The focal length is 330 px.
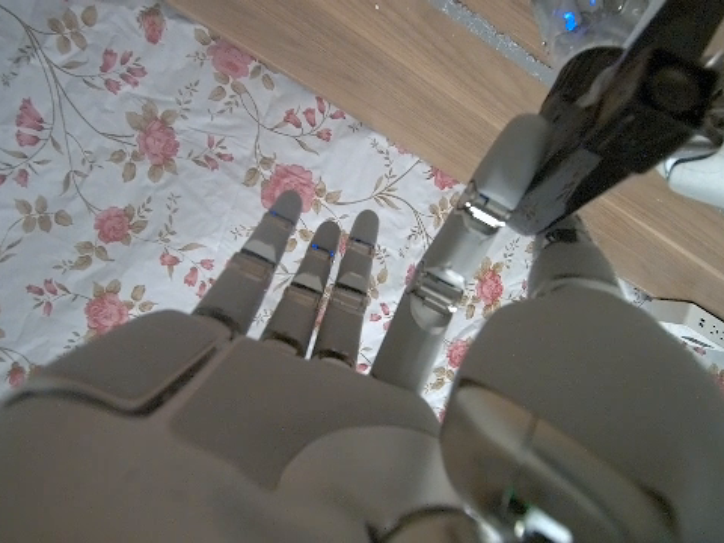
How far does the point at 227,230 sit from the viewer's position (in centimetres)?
50.9

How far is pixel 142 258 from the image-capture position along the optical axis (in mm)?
485

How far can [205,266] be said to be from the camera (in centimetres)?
50.6

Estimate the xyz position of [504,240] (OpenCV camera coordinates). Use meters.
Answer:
(0.260, -0.051, 0.613)

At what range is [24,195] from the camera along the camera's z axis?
17.92 inches

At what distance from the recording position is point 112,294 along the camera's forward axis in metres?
0.478

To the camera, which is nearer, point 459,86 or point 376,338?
point 459,86

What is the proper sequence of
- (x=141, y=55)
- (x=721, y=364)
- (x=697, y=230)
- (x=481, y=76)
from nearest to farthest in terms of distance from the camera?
(x=481, y=76)
(x=697, y=230)
(x=141, y=55)
(x=721, y=364)

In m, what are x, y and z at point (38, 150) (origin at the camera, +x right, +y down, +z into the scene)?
(-0.432, -0.149, 0.455)

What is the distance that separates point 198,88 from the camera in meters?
0.500

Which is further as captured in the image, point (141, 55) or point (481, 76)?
point (141, 55)

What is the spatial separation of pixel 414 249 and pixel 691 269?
42.5 centimetres

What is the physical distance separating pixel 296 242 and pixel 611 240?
0.509 m

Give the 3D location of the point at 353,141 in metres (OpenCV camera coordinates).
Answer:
(-0.013, -0.193, 0.546)

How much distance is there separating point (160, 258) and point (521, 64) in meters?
0.499

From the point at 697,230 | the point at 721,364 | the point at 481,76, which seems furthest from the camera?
the point at 721,364

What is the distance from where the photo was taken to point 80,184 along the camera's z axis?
47.1 cm

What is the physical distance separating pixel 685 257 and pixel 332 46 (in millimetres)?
565

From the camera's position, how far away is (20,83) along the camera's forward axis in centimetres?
44.3

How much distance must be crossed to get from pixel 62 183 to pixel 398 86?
1.538 feet

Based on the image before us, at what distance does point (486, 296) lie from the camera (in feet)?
2.003

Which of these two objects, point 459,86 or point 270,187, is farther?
point 270,187

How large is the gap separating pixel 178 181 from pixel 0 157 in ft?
0.688
